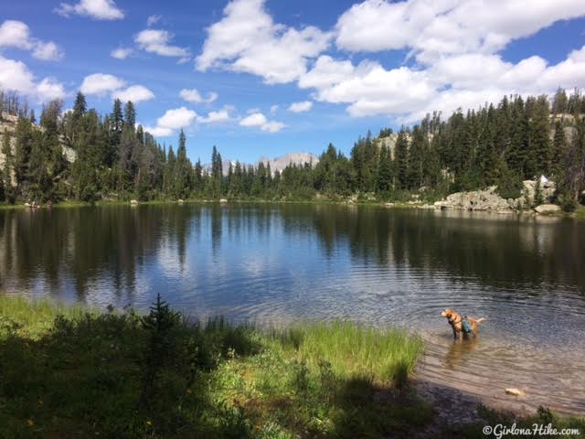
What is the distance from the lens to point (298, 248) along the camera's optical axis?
2106 inches

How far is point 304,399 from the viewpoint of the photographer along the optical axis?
10.7 meters

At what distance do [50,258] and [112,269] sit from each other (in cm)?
905

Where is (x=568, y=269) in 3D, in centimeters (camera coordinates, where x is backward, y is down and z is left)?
(-4084, 480, -2655)

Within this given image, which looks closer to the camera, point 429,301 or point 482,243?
point 429,301

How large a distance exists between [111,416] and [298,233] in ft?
201

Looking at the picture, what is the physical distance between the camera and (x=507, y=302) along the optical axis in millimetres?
29109

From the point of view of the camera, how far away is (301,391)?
11.1m

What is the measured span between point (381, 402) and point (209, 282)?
23.9 meters

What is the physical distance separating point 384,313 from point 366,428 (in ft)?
55.4

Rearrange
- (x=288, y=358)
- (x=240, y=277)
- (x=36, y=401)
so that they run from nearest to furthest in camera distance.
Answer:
(x=36, y=401) → (x=288, y=358) → (x=240, y=277)

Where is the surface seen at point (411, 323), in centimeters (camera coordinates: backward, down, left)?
(-2420, 592, -681)

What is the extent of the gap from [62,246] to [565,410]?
166 feet

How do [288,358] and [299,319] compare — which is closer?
[288,358]

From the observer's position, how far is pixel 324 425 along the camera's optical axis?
32.3 feet

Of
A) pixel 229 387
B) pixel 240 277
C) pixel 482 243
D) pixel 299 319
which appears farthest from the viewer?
pixel 482 243

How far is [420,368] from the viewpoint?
55.6 ft

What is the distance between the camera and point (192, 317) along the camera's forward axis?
79.1ft

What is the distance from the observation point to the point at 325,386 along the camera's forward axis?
11734mm

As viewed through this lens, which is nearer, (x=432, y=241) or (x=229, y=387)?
(x=229, y=387)

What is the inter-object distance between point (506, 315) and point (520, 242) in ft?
124

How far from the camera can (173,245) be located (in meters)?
53.6

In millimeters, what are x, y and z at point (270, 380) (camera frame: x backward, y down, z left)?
(-11539, 4366, 609)
